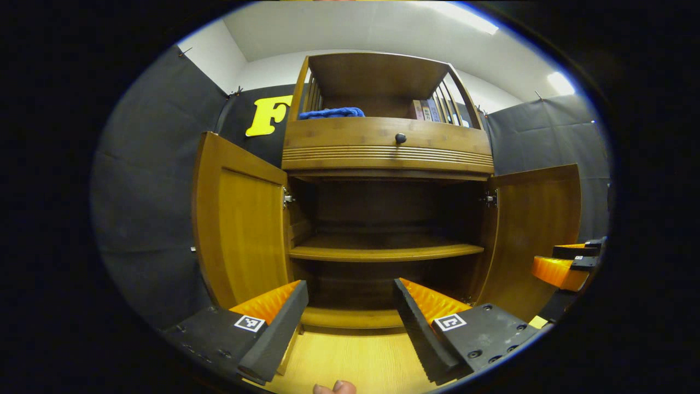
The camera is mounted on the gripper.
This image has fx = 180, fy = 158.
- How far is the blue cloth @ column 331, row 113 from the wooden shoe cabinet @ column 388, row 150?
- 8.6in
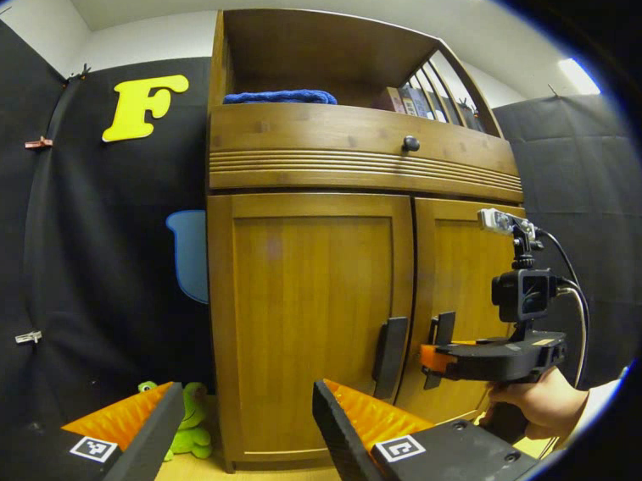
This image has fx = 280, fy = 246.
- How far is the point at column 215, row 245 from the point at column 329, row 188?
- 6.8in
